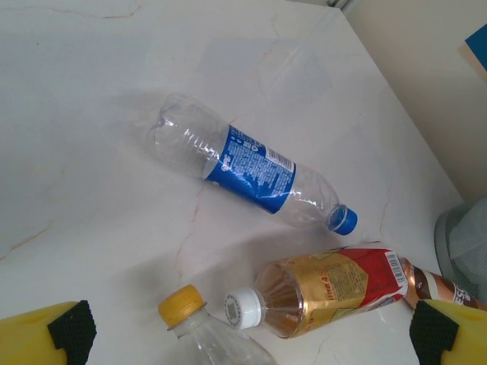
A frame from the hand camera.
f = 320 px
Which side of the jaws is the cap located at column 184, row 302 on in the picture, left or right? Left.
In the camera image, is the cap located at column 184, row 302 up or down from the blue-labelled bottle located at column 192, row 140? Down.
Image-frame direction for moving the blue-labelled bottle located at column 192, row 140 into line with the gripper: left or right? Right.
